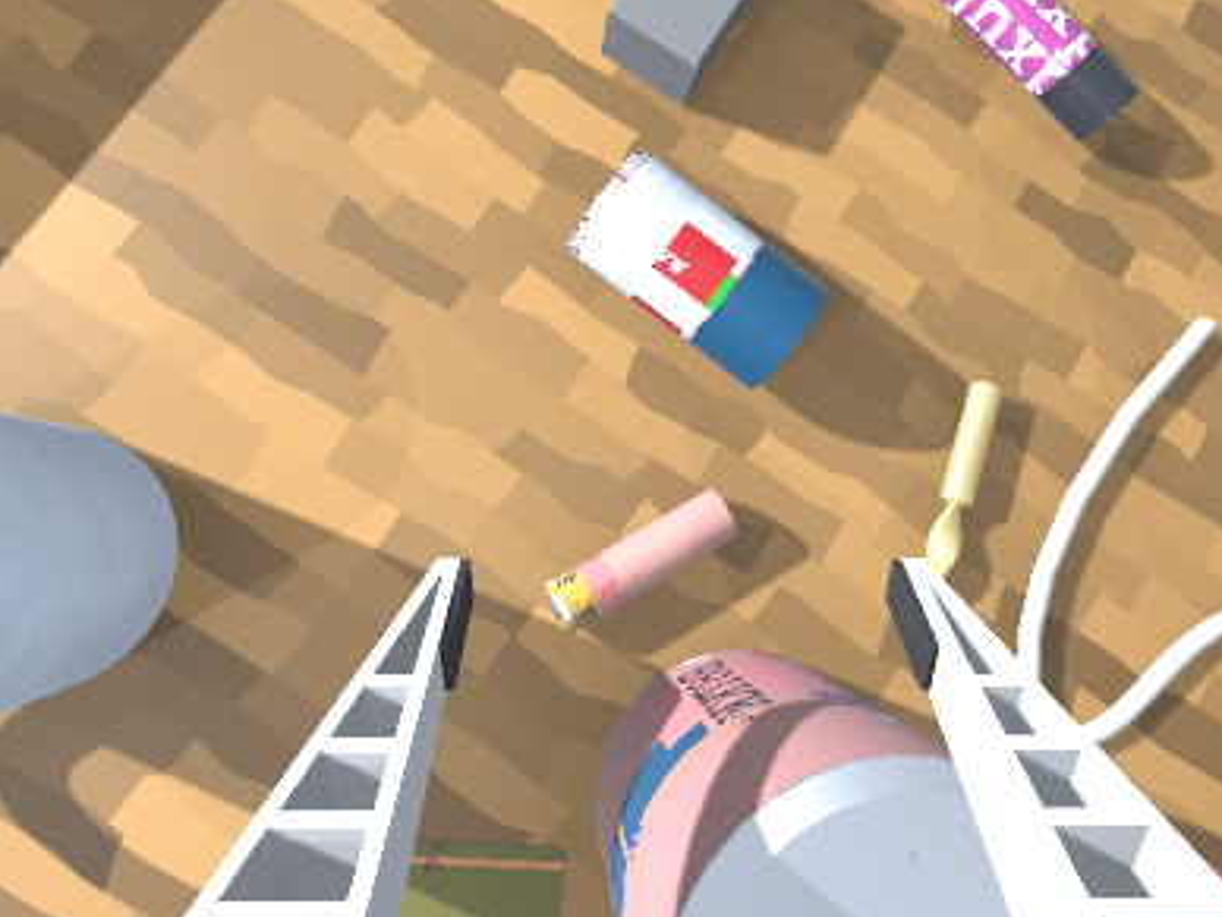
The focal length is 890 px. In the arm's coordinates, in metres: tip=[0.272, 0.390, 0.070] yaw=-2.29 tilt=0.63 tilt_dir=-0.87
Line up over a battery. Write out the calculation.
Battery: at (640, 562)
Spot straight below the gripper: (616, 549)
Error right in the image ≈ 0.007 m
Error up in the image ≈ -0.003 m
Image right, in the arm's axes = (cos(yaw), sin(yaw)) = (cos(-2.29), sin(-2.29)) = (-0.659, -0.752)
Image up, in the arm's axes = (-sin(yaw), cos(yaw)) = (0.752, -0.659)
Move = error right × image right + error up × image up = 0.007 × (-0.659, -0.752) + (-0.003) × (0.752, -0.659) = (-0.007, -0.003) m
New position = tip + move = (0.272, 0.390) + (-0.007, -0.003) = (0.265, 0.387) m
Length of the move = √((-0.007)² + (-0.003)²) = 0.008 m
Lined up already (within 0.02 m)? 0.008 < 0.02, so yes
